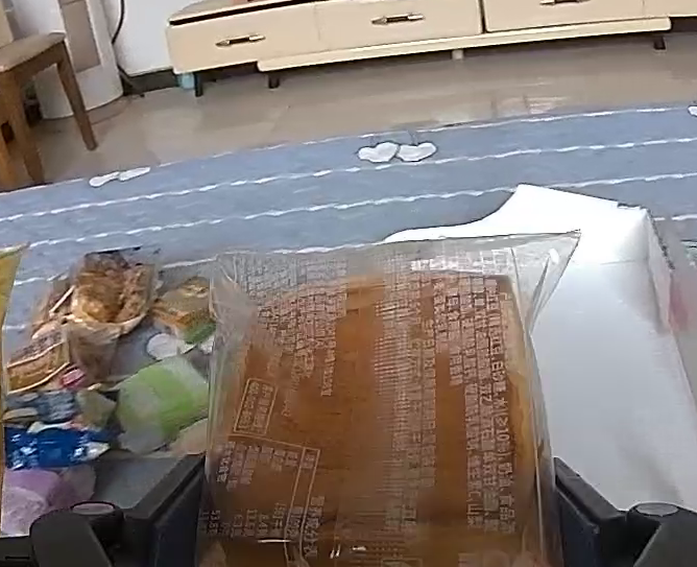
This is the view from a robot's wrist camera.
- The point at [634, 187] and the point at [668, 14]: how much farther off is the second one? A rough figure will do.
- about 6 ft
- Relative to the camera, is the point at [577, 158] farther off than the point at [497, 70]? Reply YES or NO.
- NO
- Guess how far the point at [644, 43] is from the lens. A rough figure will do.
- about 8 ft
